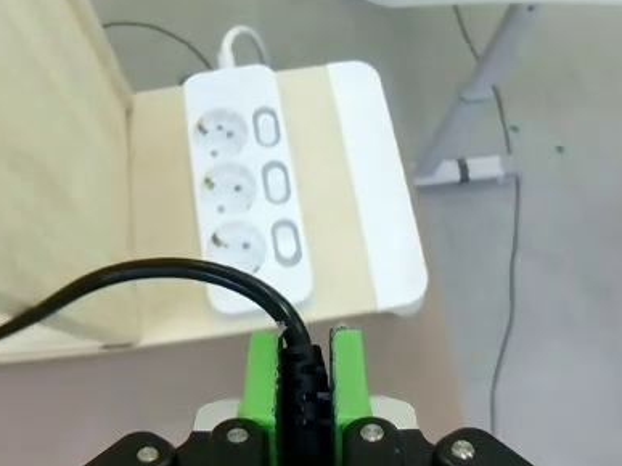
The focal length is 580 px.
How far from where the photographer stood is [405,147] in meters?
1.497

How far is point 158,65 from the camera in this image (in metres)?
1.546

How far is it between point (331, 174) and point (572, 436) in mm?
1209

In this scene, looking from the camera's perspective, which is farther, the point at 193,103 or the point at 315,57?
the point at 315,57

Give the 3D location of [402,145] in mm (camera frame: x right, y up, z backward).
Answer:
(241, 228, -1499)

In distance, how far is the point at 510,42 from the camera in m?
0.831

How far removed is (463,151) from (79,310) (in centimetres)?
134.1

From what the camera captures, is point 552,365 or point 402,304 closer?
point 402,304

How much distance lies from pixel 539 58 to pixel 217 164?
1465mm

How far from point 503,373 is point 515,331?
107 millimetres

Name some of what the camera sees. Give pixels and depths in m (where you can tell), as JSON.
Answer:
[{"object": "cable", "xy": [163, 269]}, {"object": "power strip", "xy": [233, 190], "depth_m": 0.381}]

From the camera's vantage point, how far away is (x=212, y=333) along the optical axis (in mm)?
394

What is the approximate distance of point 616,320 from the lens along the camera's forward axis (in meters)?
1.370

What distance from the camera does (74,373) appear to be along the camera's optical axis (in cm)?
42.7

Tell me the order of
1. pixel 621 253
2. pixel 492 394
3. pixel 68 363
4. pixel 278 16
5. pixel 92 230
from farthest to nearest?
pixel 278 16
pixel 621 253
pixel 492 394
pixel 68 363
pixel 92 230

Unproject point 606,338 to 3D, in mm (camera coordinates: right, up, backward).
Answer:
(765, -277, -1358)

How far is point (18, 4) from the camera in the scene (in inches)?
8.42

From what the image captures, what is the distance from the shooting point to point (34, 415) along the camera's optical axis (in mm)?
416
